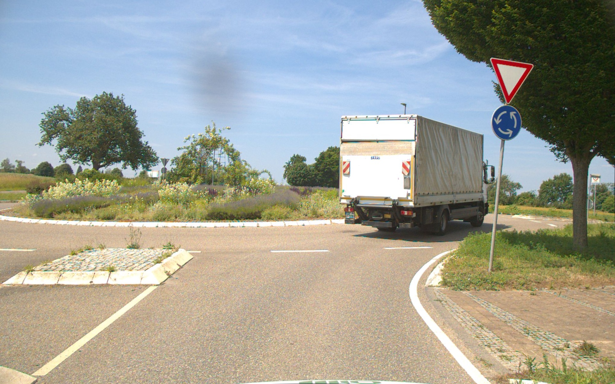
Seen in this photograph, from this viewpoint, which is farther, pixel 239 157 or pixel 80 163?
pixel 80 163

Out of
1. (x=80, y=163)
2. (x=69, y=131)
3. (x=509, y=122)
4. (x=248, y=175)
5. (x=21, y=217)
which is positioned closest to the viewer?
(x=509, y=122)

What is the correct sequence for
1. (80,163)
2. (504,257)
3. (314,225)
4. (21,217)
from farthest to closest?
(80,163)
(21,217)
(314,225)
(504,257)

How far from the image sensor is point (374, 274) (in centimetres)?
948

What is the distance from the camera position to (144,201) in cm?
2149

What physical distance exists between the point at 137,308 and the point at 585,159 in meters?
9.77

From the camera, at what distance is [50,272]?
317 inches

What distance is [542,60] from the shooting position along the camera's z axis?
9.62 metres

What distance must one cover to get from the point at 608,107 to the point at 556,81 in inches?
48.6

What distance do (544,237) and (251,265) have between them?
8068 mm

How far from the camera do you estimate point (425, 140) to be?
1541cm

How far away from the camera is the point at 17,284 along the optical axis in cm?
783

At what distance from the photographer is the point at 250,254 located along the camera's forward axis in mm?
11675

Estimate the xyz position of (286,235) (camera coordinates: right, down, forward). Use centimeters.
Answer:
(-81, 140, 1620)

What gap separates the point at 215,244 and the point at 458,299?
765cm

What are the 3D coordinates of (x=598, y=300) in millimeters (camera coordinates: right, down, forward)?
(4159, 1545, 7510)

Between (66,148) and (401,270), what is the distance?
68044 millimetres

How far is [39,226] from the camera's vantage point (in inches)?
728

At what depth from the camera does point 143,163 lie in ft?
228

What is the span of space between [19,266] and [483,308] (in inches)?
324

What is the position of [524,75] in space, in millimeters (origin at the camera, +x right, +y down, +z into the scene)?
(3798, -1933, 9252)

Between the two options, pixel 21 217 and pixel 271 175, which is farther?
pixel 271 175

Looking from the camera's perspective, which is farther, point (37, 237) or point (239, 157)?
point (239, 157)
